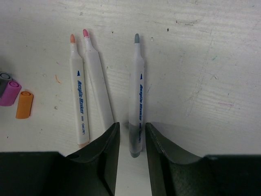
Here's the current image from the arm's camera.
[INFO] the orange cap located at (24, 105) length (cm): 3.2
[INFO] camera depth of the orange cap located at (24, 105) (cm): 17.2
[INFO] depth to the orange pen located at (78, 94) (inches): 6.0
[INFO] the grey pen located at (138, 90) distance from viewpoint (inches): 5.7
